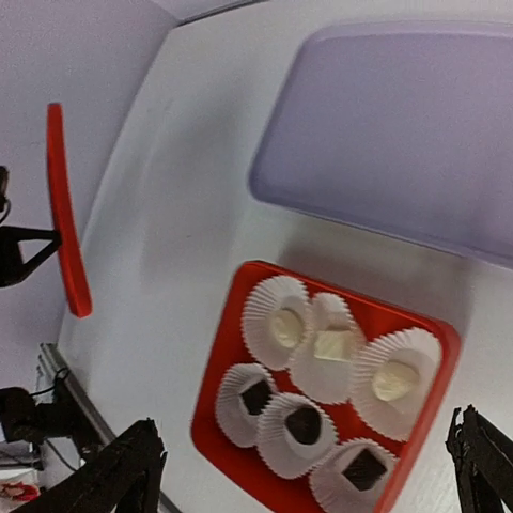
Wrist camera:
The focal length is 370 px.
Starting from the middle of the photo, should the arm slide left or right to touch the lid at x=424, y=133?
(A) right
(B) left
Answer:
A
After a vertical cut through the gripper's center, which piece, right or left, should I keep to get rid of the lid?
(A) right
(B) left
Answer:
B
